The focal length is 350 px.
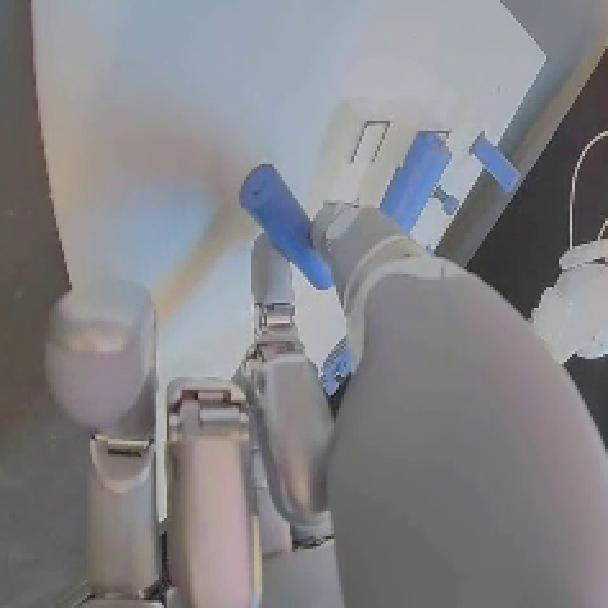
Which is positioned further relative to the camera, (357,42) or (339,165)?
(339,165)

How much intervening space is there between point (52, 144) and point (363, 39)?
0.11m

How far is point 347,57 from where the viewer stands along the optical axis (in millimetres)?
121

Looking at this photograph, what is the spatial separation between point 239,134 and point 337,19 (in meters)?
0.05

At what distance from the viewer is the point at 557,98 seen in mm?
398

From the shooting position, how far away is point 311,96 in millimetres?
123

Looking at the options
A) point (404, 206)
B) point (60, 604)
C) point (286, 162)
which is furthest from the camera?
point (60, 604)

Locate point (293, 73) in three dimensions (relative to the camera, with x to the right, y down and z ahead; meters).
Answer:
(-0.005, -0.064, 0.111)

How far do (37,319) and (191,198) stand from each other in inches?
2.50

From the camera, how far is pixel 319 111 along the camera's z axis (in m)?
0.13

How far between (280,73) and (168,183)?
47 mm

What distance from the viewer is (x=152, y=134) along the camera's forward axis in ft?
0.30

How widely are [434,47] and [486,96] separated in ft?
0.36

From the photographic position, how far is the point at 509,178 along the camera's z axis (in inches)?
9.28

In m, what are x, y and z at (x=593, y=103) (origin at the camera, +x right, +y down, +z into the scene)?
(0.564, -0.340, 0.497)

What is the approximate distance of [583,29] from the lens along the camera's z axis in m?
0.29

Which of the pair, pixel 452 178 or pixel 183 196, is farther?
pixel 452 178

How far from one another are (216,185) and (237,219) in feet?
0.07

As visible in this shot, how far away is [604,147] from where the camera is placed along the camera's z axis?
0.51 metres

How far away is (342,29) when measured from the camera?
11.1 centimetres

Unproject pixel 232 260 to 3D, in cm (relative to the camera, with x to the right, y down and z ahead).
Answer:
(-3.2, -1.6, 15.4)

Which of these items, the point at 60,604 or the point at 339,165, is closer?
the point at 339,165

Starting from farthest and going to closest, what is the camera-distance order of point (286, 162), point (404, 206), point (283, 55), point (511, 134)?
point (511, 134) → point (404, 206) → point (286, 162) → point (283, 55)
